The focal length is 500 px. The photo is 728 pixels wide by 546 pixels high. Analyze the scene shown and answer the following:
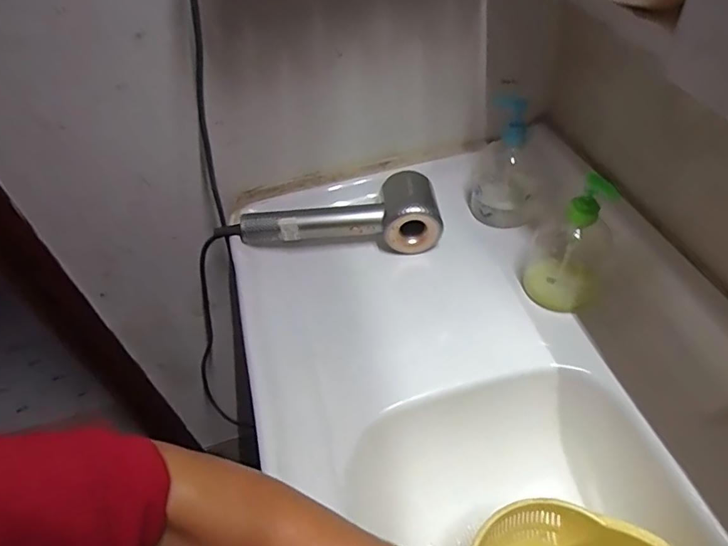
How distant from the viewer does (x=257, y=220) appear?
0.653m

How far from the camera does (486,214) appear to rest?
2.200 feet

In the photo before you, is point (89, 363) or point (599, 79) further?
point (89, 363)

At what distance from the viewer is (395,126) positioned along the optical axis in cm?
71.6

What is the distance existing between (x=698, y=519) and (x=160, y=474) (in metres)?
0.442

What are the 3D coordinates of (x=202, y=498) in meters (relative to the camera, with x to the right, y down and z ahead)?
(-0.104, 0.145, 0.325)

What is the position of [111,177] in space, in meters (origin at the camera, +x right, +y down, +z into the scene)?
(-0.323, -0.123, 0.646)

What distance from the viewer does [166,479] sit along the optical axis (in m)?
0.316

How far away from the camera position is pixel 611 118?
0.674 meters

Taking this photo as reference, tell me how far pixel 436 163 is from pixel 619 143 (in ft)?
0.825

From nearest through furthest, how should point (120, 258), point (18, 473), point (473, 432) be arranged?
point (18, 473), point (473, 432), point (120, 258)

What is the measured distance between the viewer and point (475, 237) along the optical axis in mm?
688

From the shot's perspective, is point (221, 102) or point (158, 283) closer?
point (221, 102)

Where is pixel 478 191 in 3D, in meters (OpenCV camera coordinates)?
(0.153, -0.109, 0.662)

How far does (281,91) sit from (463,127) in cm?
26.8

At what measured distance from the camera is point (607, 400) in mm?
496

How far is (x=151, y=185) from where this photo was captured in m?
0.664

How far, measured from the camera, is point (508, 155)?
634 millimetres

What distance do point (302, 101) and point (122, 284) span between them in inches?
16.61

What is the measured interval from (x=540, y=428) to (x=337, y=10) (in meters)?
0.495

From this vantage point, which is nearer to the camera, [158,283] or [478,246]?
[478,246]

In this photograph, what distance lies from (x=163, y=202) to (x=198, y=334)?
33.5cm

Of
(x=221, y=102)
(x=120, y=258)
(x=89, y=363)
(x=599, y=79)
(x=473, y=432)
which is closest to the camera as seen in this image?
(x=473, y=432)
